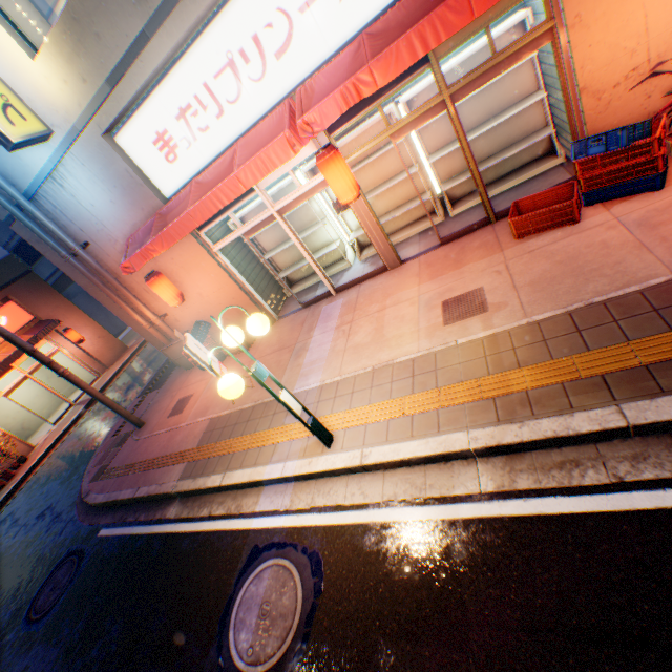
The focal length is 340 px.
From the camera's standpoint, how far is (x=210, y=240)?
8.18 m

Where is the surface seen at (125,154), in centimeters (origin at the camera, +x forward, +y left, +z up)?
(703, 440, 379)

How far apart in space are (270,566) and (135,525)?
3948mm

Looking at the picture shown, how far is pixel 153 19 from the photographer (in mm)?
5320

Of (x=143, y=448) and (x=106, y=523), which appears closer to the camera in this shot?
(x=106, y=523)

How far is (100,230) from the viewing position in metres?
8.23

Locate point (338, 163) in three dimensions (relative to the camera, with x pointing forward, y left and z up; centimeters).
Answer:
(559, -4, 287)

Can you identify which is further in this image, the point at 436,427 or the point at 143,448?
the point at 143,448

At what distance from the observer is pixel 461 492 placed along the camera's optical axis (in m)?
3.54

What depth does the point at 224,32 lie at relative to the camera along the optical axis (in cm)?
545

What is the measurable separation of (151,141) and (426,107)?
539 centimetres

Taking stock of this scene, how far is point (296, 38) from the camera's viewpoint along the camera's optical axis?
5332 millimetres

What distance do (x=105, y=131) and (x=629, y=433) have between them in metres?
9.41

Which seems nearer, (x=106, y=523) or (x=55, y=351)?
(x=106, y=523)

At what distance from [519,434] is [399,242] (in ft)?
19.9

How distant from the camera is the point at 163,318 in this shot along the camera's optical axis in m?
9.64

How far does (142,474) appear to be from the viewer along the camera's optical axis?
7.46 meters

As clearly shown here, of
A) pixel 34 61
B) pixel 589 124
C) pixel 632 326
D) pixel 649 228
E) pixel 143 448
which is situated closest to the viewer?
pixel 632 326

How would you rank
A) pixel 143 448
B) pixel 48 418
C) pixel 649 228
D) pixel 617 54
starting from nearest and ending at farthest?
pixel 649 228 → pixel 617 54 → pixel 143 448 → pixel 48 418

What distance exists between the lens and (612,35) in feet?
14.9

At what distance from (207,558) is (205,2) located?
8287mm

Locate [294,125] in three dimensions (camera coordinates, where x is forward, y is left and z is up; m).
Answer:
(5.39, 0.67, 3.38)

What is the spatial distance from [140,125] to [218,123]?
1.69m
